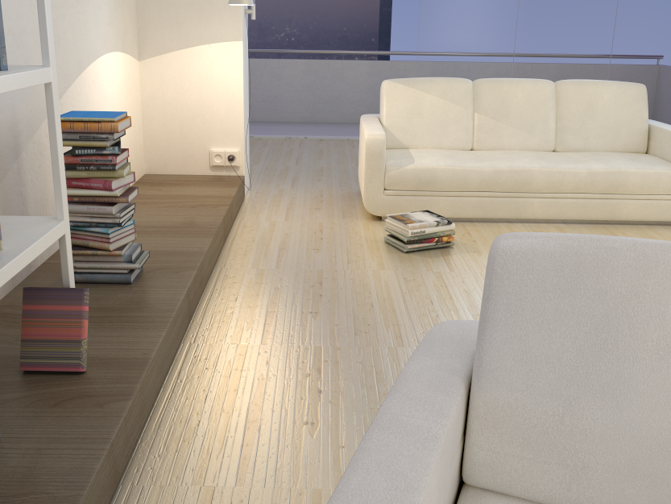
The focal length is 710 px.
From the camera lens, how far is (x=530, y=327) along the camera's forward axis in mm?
1334

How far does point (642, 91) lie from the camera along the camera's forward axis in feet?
16.5

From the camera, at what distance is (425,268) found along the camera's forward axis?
3740 mm

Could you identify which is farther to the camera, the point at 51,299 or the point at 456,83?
the point at 456,83

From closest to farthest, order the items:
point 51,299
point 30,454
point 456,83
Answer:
1. point 30,454
2. point 51,299
3. point 456,83

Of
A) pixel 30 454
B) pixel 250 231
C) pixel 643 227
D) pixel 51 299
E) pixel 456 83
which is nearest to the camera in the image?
pixel 30 454

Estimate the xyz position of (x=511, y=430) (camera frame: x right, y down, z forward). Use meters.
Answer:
(0.32, 0.33, 1.34)

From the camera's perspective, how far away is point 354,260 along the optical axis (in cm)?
384

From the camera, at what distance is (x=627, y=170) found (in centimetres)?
451

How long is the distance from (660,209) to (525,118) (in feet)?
3.49

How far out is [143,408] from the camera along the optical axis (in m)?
2.23

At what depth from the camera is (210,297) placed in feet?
10.8

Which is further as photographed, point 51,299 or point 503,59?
point 503,59

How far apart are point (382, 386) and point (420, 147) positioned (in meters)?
2.75

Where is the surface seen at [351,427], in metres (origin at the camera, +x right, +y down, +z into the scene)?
(0.05, 0.56, 2.28)

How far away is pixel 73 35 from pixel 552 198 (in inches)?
117

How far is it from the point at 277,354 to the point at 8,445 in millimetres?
1105

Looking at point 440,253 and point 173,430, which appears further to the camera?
point 440,253

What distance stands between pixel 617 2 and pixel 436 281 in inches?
200

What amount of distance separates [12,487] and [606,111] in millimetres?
4492

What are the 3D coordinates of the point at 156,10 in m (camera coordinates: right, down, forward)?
(-1.19, -1.61, 4.69)

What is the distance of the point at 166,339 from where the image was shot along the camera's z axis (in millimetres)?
2542

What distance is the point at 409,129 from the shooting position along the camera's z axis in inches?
195
